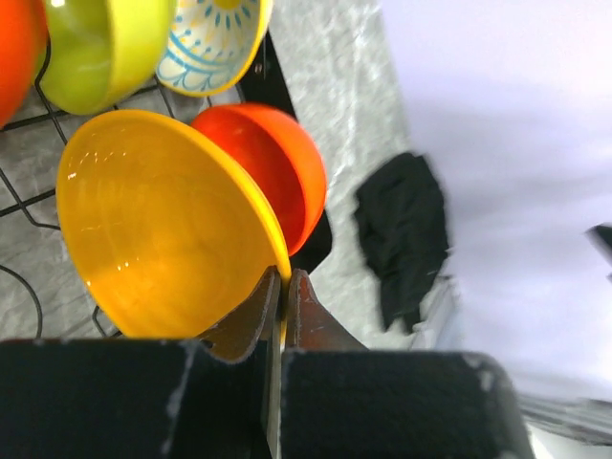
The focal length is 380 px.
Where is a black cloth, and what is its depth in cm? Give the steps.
Position in the image: (400, 217)
Endpoints: (390, 160), (420, 317)
Size in the image = sqrt((420 - 390)^2 + (317 - 160)^2) = 160 px
Actual size: about 24.5 cm
Depth = focal length * actual size / size in the image = 380 * 24.5 / 160 = 58.2 cm
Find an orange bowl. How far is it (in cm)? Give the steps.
Position in the image: (234, 129)
Endpoints: (230, 104), (318, 219)
Size in the image = sqrt((318 - 230)^2 + (219 - 104)^2) = 145 px
Actual size: about 8.8 cm
Depth = focal length * actual size / size in the image = 380 * 8.8 / 145 = 23.1 cm
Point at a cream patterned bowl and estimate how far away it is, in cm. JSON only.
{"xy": [215, 37], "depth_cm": 25.9}
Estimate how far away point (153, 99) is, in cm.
27.0
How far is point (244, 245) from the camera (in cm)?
17.9
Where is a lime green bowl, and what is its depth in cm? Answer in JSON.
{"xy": [100, 29], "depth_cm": 21.1}
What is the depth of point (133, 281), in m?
0.197
